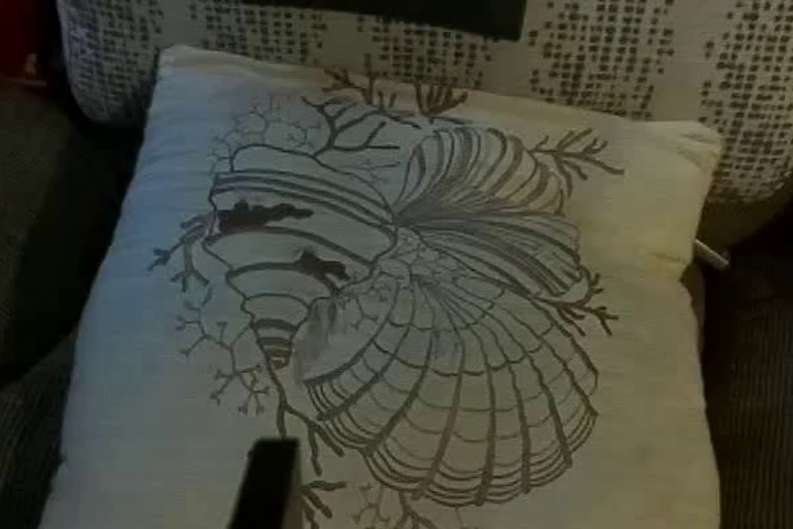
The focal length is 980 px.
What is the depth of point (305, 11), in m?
0.687
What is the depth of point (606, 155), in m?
0.691
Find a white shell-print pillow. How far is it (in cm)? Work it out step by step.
Pixel: (386, 290)
Edges: (85, 316), (702, 410)
Size in pixels = sqrt((702 - 85)**2 + (410 - 316)**2) = 624 px
Physical size ~ 39.1 cm
Depth = focal length * physical size / size in pixels = 980 * 39.1 / 624 = 61.4 cm
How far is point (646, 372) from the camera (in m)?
0.618
